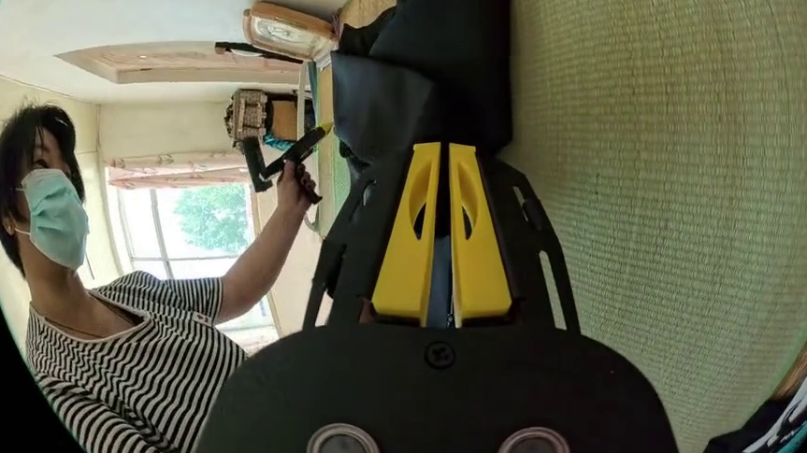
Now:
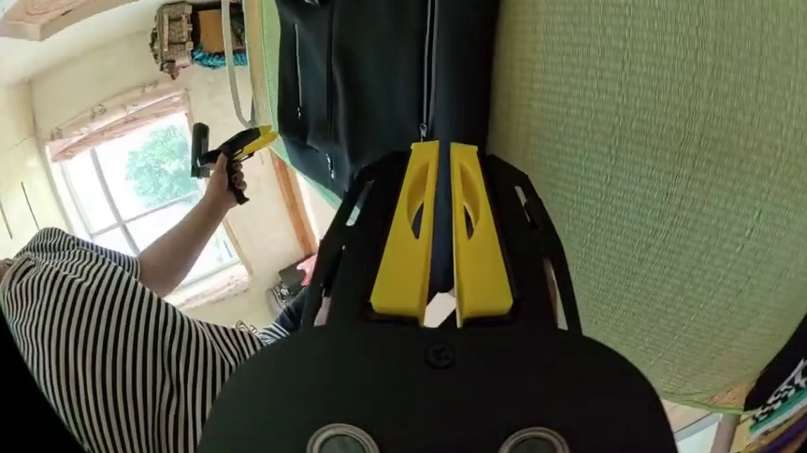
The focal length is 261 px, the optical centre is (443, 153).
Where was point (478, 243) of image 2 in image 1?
on the gripper
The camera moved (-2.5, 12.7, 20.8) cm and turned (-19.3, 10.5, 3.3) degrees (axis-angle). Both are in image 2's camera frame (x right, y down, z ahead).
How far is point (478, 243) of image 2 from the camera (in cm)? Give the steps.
Match in image 1: it moves with the camera, so can't triangulate
Depth by eye ≈ 7.6 cm
